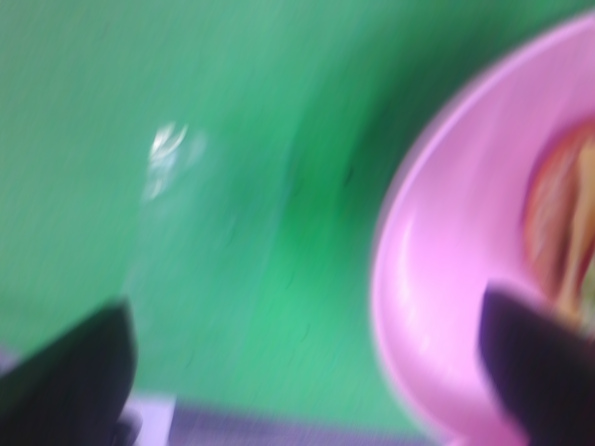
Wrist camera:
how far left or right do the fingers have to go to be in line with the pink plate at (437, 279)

right 6.5 cm

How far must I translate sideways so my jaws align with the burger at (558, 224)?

right 11.1 cm

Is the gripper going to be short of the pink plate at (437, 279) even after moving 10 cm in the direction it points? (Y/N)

N

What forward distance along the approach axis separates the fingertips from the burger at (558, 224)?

7.9 cm

